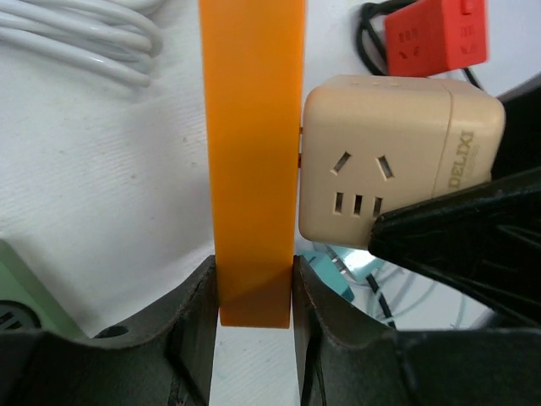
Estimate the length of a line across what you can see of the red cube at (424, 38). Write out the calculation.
True size ~ 8.4 cm
Opposite edges: (385, 38), (487, 38)
Apparent size = 487 - 385 = 102 px
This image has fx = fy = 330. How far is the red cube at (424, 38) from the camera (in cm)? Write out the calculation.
Depth = focal length * true size / apparent size = 330 * 8.4 / 102 = 27.2 cm
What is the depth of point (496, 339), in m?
0.034
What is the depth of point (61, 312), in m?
0.196
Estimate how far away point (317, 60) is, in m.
0.291
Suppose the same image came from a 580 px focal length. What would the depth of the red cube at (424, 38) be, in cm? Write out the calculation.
Depth = focal length * true size / apparent size = 580 * 8.4 / 102 = 47.8 cm
